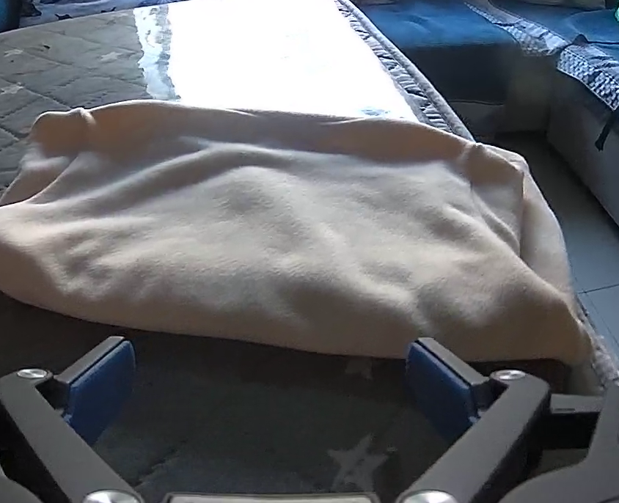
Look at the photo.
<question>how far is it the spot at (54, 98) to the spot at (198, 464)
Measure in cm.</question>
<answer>34.9cm.</answer>
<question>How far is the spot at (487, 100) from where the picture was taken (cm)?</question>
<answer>151.2cm.</answer>
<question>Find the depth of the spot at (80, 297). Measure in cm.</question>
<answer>20.5cm.</answer>
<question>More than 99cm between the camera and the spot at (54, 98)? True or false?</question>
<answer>False.</answer>
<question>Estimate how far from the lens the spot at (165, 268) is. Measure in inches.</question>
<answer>8.3in.</answer>
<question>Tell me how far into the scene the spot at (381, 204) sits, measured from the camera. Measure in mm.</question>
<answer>247mm.</answer>
